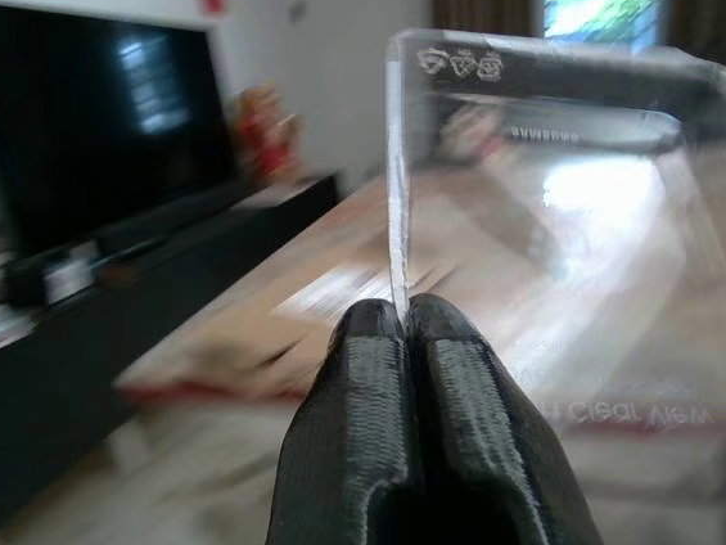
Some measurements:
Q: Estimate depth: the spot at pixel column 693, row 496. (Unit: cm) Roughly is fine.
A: 85
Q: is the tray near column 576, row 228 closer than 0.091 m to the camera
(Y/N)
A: N
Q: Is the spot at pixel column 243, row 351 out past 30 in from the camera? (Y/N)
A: N
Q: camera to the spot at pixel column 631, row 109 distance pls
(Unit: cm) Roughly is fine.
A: 15
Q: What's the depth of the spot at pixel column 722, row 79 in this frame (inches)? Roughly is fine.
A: 6
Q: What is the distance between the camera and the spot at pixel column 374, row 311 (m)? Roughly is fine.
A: 0.08
